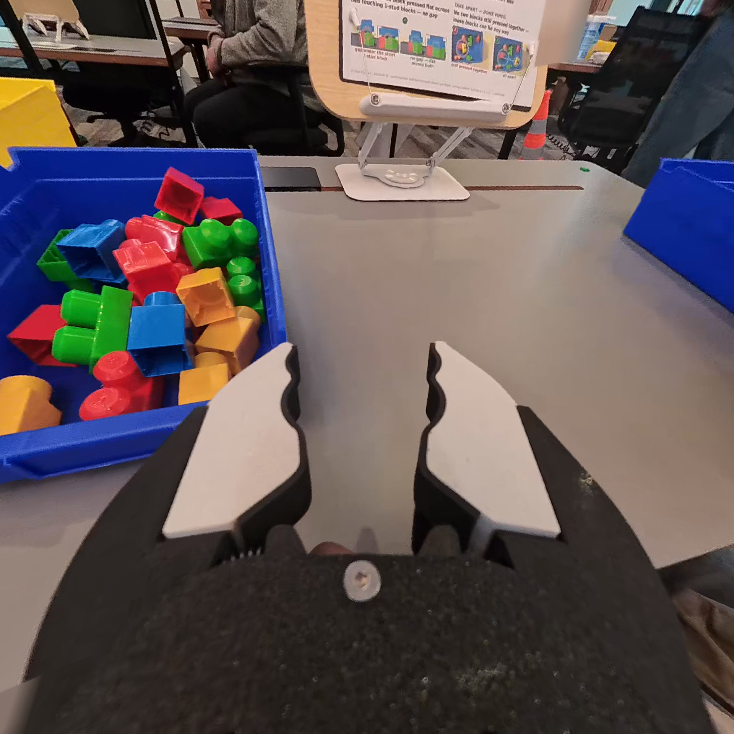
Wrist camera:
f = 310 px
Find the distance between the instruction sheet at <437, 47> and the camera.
approx. 39.9 centimeters

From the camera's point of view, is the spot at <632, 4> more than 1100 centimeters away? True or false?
false

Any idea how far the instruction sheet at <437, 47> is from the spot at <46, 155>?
approx. 45.8 centimeters

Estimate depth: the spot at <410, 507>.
approx. 20.2 centimeters

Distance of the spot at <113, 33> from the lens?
approx. 199.3 centimeters

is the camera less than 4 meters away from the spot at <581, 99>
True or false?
true

